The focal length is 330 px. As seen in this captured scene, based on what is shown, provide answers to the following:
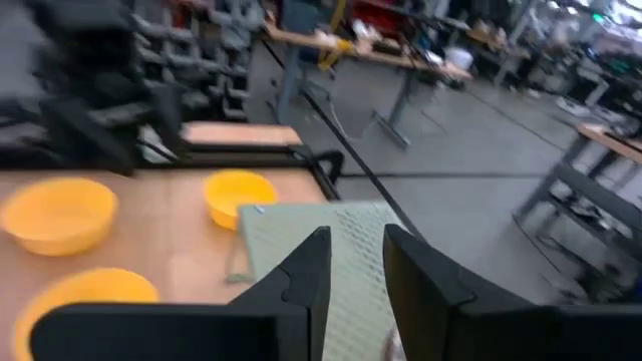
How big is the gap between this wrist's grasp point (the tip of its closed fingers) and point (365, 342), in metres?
0.222

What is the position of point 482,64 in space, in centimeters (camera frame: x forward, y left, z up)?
(522.9, -257.2, 189.5)

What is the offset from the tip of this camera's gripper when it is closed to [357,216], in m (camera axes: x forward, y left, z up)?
(0.320, -0.035, -0.027)

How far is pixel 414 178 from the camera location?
2.722 m

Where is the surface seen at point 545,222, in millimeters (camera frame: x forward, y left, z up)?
(2691, -1853, -336)

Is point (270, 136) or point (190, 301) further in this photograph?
point (270, 136)

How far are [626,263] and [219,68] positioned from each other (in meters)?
2.972

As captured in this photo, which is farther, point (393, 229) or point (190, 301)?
point (190, 301)

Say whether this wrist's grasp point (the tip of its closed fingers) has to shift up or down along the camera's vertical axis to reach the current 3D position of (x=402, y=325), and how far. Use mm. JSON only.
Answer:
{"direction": "down", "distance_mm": 19}

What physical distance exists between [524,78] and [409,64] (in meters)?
3.847

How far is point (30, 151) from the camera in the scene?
498 mm

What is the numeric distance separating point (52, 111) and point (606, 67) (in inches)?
256.32

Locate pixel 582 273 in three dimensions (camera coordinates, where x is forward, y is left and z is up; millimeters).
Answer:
(2290, -1843, -650)

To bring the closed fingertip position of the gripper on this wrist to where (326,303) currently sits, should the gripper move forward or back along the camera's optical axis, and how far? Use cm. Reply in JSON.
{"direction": "back", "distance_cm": 2.3}

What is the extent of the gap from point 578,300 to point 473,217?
0.807m

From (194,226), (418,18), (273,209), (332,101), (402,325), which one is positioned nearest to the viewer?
(402,325)

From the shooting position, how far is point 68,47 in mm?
258

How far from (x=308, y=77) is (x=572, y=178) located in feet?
8.372

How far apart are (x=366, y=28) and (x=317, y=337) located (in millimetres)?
2870

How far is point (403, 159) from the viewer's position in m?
2.902

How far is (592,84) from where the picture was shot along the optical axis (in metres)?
4.938

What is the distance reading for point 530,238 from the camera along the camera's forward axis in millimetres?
2486

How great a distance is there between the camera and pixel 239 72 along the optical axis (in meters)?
2.056

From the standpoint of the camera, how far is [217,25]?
189.9cm

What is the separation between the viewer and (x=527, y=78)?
5.202 m

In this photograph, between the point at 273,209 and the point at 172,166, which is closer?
the point at 273,209

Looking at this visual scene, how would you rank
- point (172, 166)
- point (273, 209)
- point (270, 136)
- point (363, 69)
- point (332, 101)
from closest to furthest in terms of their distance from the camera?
point (273, 209)
point (172, 166)
point (270, 136)
point (332, 101)
point (363, 69)
